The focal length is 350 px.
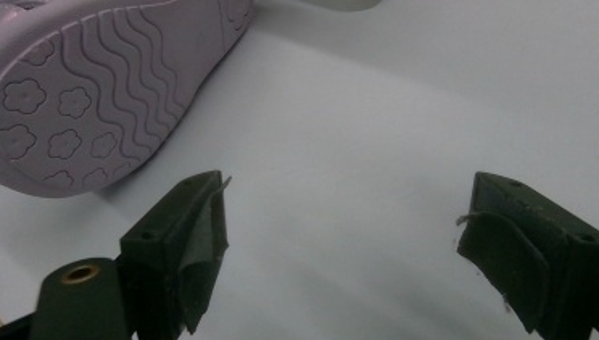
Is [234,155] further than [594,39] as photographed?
No

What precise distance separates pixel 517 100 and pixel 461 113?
0.032m

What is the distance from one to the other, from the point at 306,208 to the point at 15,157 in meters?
0.104

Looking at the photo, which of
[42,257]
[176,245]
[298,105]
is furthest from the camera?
[298,105]

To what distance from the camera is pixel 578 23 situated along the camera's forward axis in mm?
213

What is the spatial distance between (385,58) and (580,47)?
116 mm

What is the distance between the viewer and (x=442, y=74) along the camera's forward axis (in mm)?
195

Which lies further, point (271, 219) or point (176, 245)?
point (271, 219)

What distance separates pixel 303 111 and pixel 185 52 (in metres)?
0.065

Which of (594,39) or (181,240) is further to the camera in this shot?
(594,39)

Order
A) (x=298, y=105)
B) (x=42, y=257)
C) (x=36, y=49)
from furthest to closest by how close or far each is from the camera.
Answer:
(x=298, y=105) → (x=42, y=257) → (x=36, y=49)

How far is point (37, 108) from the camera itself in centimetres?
11.8

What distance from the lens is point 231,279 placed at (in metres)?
0.138

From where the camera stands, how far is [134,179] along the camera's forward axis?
6.67 inches

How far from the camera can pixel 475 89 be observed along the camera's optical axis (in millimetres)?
187

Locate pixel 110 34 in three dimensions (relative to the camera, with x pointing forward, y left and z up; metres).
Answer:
(0.132, 0.070, 0.050)

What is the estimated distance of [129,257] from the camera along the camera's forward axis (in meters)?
0.067

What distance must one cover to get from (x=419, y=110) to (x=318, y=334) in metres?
0.120

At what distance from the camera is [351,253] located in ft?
0.457

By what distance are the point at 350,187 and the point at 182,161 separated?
0.270ft

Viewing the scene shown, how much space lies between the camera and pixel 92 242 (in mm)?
152

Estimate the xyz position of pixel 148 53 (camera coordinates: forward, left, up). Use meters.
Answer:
(0.151, 0.064, 0.050)

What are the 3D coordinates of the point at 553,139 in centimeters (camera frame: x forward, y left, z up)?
(16.4, -12.3, 1.5)
